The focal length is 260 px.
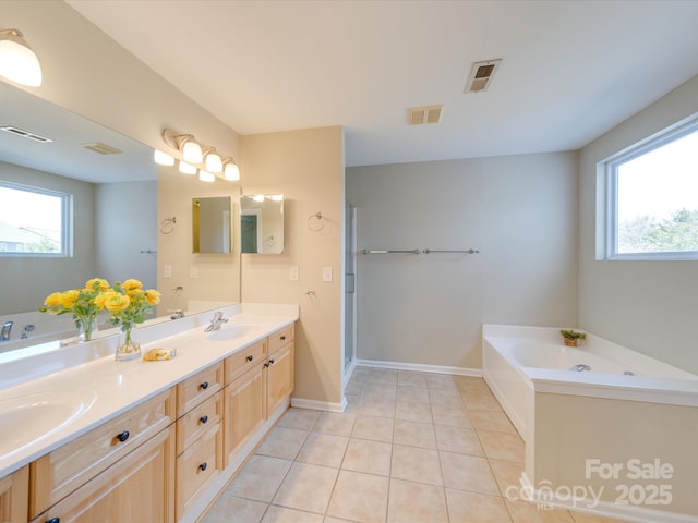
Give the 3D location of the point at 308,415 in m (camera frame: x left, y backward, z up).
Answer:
(0.35, -2.26, -1.32)

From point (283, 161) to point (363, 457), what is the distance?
2402 millimetres

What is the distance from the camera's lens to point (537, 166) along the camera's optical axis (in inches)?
113

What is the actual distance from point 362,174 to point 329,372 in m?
2.31

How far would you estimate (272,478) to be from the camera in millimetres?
1599

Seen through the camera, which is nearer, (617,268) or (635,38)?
(635,38)

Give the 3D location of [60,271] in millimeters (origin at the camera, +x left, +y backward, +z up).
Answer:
(1390, -1272, -50)

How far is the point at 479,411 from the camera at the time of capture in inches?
92.4

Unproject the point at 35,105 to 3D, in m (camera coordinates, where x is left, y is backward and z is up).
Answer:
(1.36, -1.15, 0.68)

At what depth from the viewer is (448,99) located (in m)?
1.92

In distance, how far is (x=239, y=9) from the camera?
1.24 meters

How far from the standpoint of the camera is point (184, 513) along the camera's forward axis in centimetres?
121

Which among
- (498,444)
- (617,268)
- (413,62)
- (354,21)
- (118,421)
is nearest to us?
(118,421)

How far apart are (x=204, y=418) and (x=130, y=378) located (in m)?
0.40

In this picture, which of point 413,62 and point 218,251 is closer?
point 413,62

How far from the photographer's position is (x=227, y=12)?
125cm

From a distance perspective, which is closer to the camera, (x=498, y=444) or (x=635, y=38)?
(x=635, y=38)

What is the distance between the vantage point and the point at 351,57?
4.99 ft

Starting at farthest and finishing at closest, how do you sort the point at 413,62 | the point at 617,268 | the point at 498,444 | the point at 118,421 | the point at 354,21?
the point at 617,268 > the point at 498,444 > the point at 413,62 > the point at 354,21 > the point at 118,421

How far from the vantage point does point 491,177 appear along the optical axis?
300cm

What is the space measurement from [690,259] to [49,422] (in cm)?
337

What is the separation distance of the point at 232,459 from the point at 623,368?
298cm

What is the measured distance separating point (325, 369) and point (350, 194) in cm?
208
